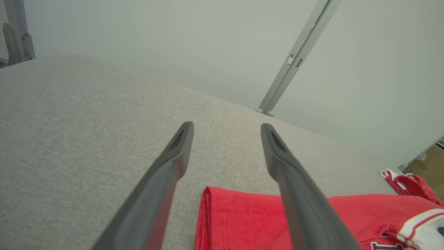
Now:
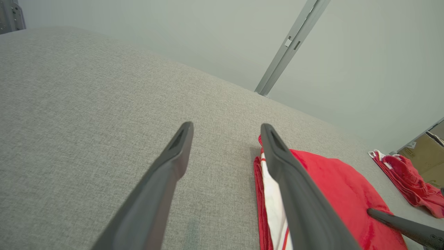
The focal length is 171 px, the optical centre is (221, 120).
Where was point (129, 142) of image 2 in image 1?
[135, 181]
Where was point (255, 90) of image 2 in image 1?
[258, 109]
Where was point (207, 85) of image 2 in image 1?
[212, 110]
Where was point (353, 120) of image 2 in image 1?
[360, 134]
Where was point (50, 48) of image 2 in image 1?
[56, 80]
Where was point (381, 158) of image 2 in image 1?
[393, 178]
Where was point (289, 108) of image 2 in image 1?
[295, 129]
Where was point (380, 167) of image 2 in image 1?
[394, 188]
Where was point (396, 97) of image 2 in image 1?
[403, 110]
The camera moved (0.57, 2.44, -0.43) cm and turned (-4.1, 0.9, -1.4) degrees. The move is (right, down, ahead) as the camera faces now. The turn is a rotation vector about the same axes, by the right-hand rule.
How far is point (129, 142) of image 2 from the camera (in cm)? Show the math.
Same point in image 1: (135, 181)
Lens distortion: small
With the camera's turn undone = (135, 181) rotated by (4.1, -0.9, 1.4) degrees = (132, 166)
Disparity in y = 166 - 142 = 24 px
Pixels from centre = 166 - 120 = 46 px
Depth = (focal length × move down - pixels from centre × move ahead) / disparity = (171 × 2.44 - 46 × (-0.43)) / 24 = (417.24 - (-19.78)) / 24 = 437.02 / 24 = 18.2 cm
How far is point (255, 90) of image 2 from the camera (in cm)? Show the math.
Same point in image 1: (258, 109)
Lens distortion: small
With the camera's turn undone = (258, 109) rotated by (4.1, -0.9, 1.4) degrees = (256, 98)
Disparity in y = 98 - 90 = 8 px, too small to triangulate
Depth by eye ≈ 73.0 cm
